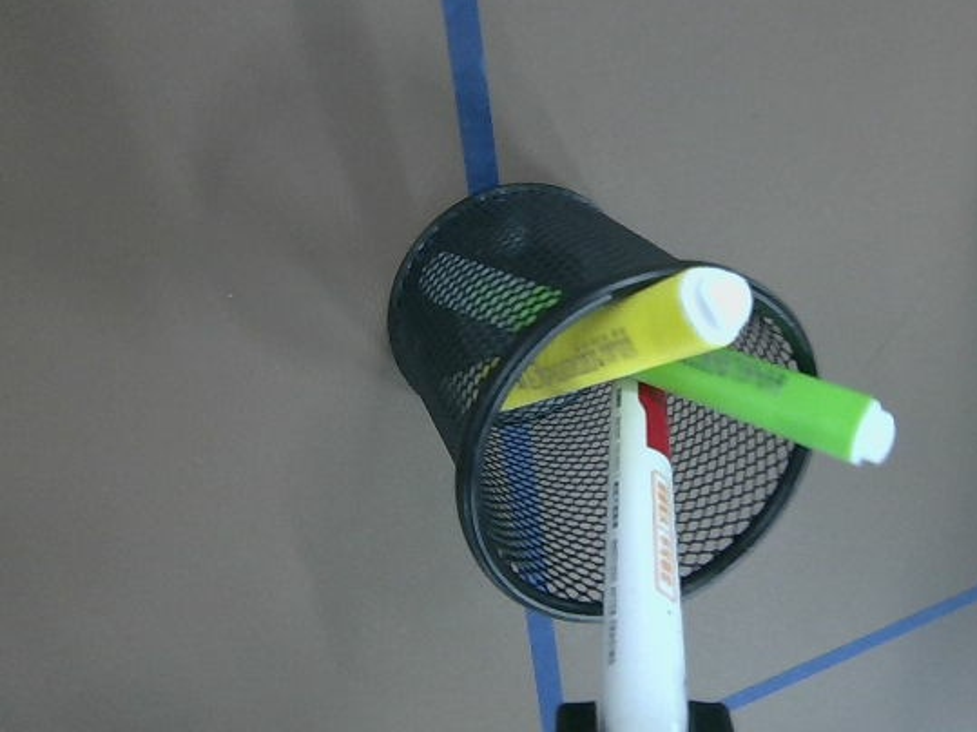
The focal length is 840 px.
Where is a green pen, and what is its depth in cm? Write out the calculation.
Position in the image: (831, 419)
Edge pixels: (757, 427), (778, 365)
Apparent span = √((778 − 757)² + (427 − 365)²) = 65 px
Physical span ≈ 1.4 cm
Distance = focal length × physical span ÷ apparent span = 840 × 1.4 ÷ 65 = 18.1 cm
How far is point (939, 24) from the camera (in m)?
0.29
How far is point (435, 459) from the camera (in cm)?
27.8
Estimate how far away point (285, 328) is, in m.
0.24
